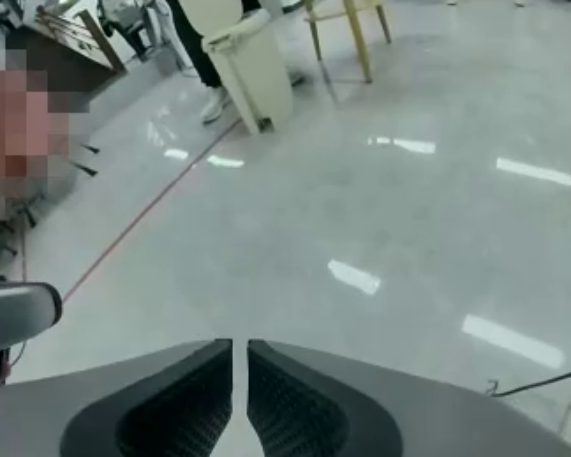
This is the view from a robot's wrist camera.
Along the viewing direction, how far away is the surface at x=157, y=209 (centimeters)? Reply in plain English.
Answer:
The depth of the surface at x=157, y=209 is 87.8 centimeters.
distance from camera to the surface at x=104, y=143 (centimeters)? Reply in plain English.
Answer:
From the viewpoint of this photo, the surface at x=104, y=143 is 176.6 centimeters away.
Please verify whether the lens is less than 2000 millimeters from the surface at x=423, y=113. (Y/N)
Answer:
Y.
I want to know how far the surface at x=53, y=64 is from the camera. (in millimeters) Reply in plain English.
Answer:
From where the picture was taken, the surface at x=53, y=64 is about 3179 millimeters away.
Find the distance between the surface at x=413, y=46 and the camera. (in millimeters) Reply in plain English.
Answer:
Along the camera's viewing axis, the surface at x=413, y=46 is 1087 millimeters out.
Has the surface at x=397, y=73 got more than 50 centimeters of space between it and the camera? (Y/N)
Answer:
Y.
